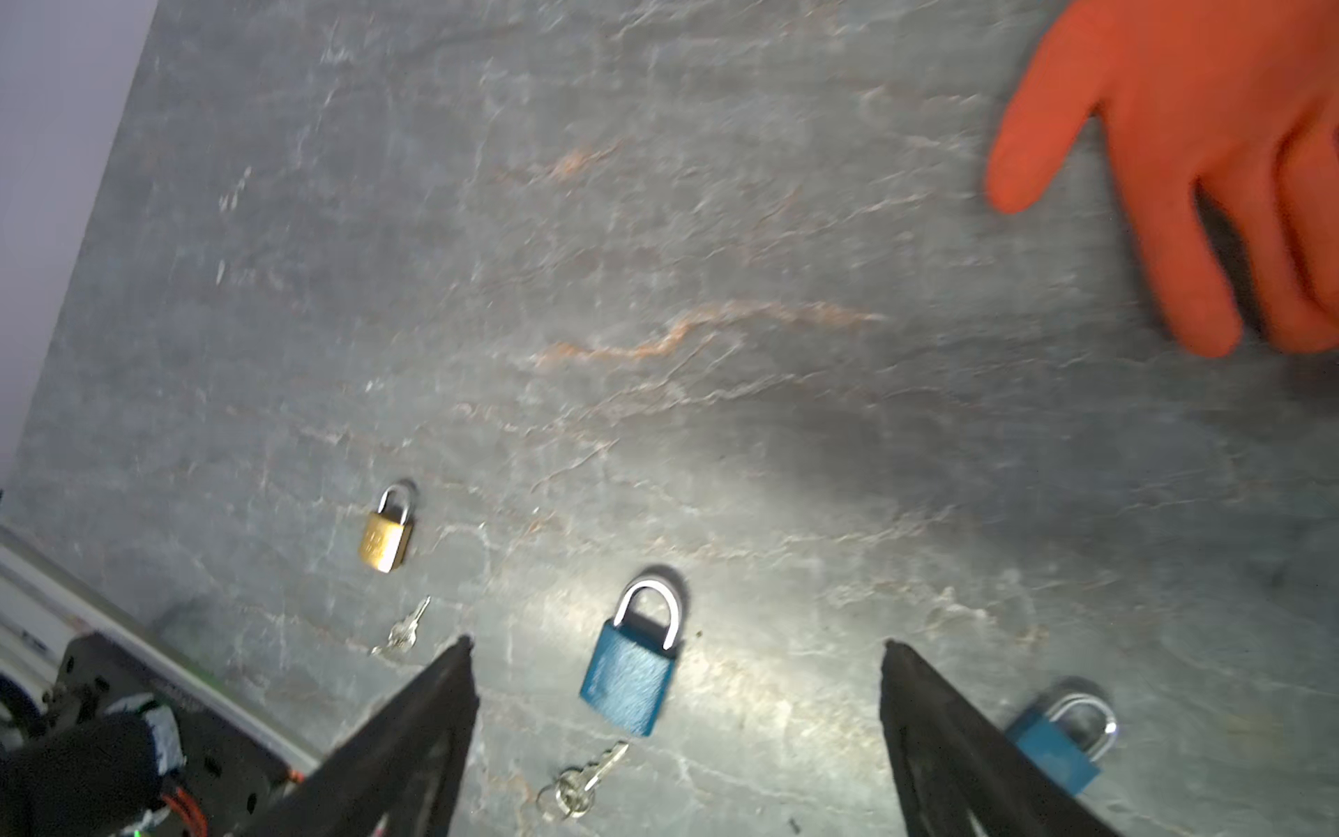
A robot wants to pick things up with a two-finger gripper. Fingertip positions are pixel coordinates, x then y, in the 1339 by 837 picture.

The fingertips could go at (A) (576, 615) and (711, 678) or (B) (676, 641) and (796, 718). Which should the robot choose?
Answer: A

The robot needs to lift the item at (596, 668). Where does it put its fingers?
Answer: [[589, 614], [698, 677]]

